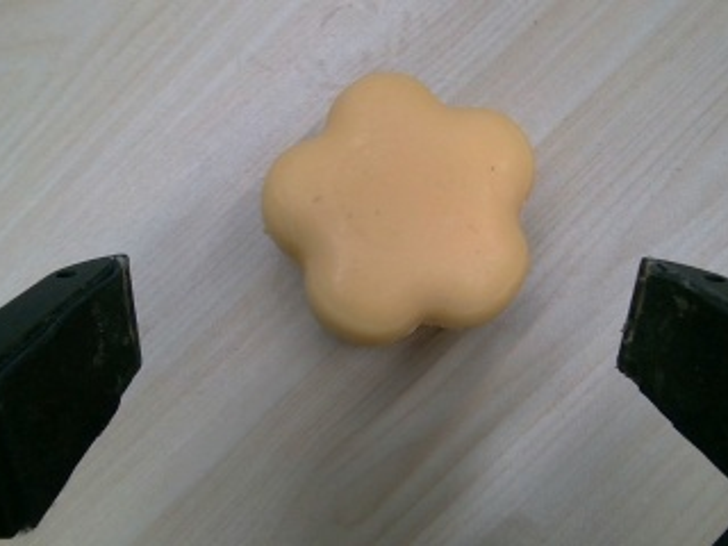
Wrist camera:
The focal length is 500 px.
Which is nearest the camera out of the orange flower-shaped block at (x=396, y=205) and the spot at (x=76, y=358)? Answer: the spot at (x=76, y=358)
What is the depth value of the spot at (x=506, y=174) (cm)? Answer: It's 11 cm away.
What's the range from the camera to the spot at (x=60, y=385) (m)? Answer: I'd estimate 0.07 m.
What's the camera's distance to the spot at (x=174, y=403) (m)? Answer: 0.14 m.
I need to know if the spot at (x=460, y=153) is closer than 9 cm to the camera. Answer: Nope.
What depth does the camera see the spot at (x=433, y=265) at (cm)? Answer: That's 11 cm.
